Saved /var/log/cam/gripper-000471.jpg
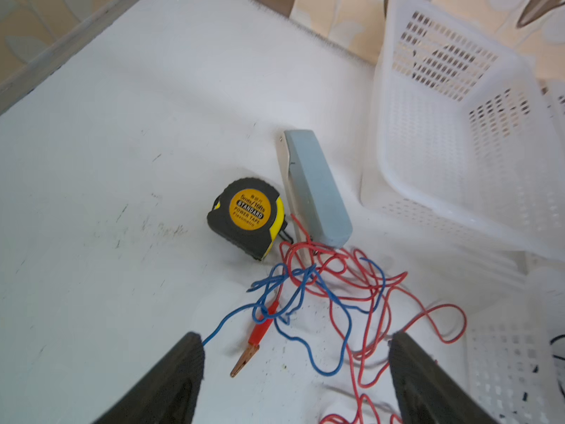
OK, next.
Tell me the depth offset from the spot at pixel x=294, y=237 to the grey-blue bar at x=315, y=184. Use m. -0.037
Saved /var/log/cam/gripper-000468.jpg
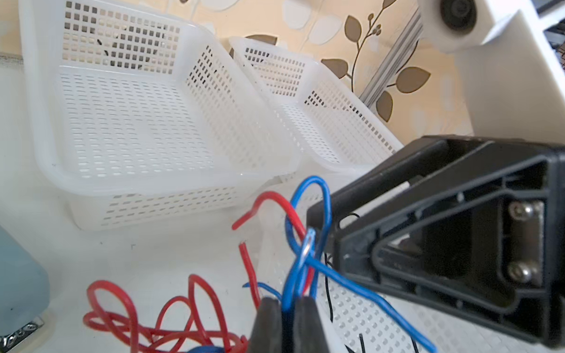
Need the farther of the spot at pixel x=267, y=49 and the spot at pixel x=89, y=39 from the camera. spot at pixel x=267, y=49
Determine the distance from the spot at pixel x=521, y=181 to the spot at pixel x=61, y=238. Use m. 0.358
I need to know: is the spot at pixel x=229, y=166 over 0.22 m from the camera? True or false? True
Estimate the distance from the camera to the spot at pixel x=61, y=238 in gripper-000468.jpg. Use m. 0.309
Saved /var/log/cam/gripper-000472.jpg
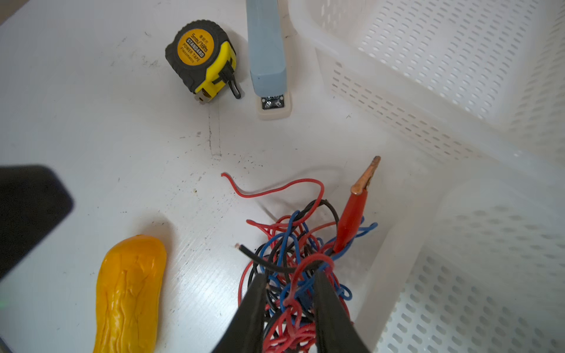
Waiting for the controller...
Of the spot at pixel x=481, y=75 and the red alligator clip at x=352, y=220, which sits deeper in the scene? spot at pixel x=481, y=75
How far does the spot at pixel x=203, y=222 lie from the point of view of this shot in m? 0.214
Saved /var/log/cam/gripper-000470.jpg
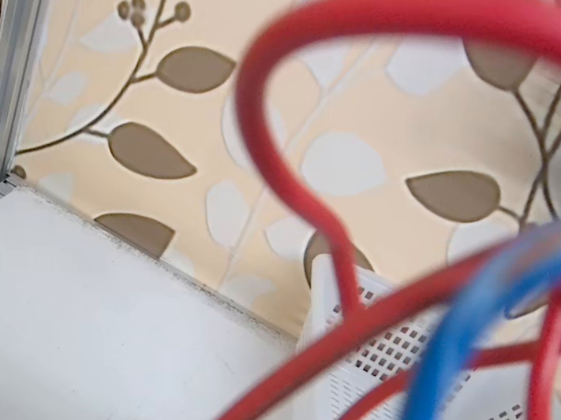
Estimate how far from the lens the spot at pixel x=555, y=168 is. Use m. 0.587
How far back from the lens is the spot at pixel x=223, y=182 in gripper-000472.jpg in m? 0.222
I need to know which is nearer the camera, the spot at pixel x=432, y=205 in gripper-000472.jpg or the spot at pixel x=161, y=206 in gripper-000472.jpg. spot at pixel x=432, y=205 in gripper-000472.jpg
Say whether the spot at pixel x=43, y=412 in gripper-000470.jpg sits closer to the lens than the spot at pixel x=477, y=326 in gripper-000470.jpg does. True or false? False
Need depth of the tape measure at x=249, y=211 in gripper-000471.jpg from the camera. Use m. 0.240
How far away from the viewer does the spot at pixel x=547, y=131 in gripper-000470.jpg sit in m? 0.577
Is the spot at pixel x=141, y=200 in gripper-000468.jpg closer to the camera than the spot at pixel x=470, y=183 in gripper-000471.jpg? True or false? True
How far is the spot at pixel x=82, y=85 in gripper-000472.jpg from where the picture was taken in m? 0.245
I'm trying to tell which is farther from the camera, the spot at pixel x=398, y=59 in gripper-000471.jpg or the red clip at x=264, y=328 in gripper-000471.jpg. spot at pixel x=398, y=59 in gripper-000471.jpg
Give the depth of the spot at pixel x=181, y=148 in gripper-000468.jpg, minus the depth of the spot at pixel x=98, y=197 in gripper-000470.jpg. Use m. -0.175
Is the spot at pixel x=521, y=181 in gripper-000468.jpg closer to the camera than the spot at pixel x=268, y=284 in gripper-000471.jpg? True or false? True
